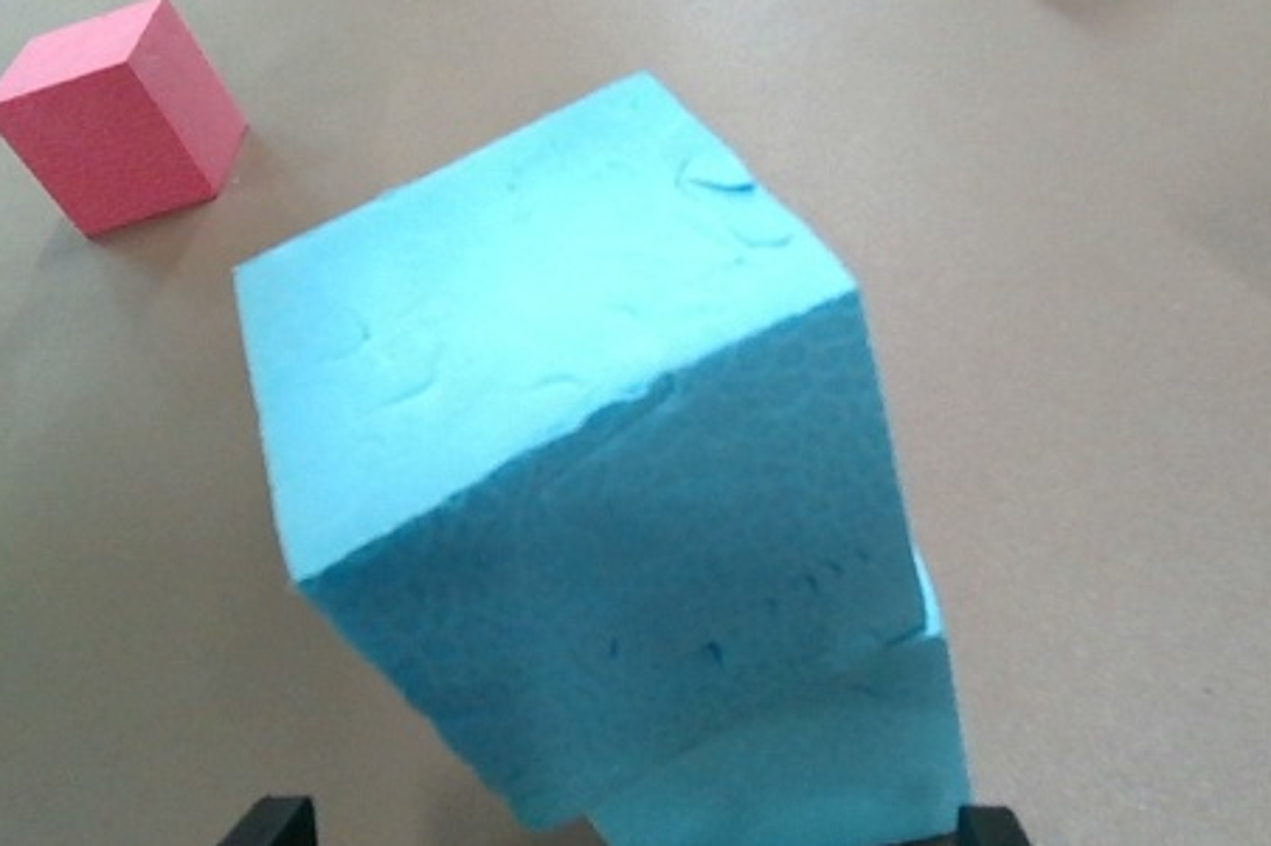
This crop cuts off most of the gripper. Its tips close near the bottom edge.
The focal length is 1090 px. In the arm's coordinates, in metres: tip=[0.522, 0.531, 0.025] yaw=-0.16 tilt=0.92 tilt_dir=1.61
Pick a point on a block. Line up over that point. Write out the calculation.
Block: pixel (113, 111)
Where the gripper would land: (646, 827)
Offset right in the image ~ -0.213 m
Offset up in the image ~ 0.299 m
Image right, in the arm's axes = (cos(yaw), sin(yaw)) = (cos(-0.16), sin(-0.16)) = (0.987, -0.159)
Image up, in the arm's axes = (-sin(yaw), cos(yaw)) = (0.159, 0.987)
Move = offset right * image right + offset up * image up = -0.213 * (0.987, -0.159) + 0.299 * (0.159, 0.987) = (-0.163, 0.329) m
Goal = tip + move = (0.522, 0.531) + (-0.163, 0.329) = (0.359, 0.860) m
Length of the move = sqrt((-0.163)**2 + 0.329**2) = 0.367 m
Lined up to begin with (within 0.02 m)? 0.367 >= 0.02, so no
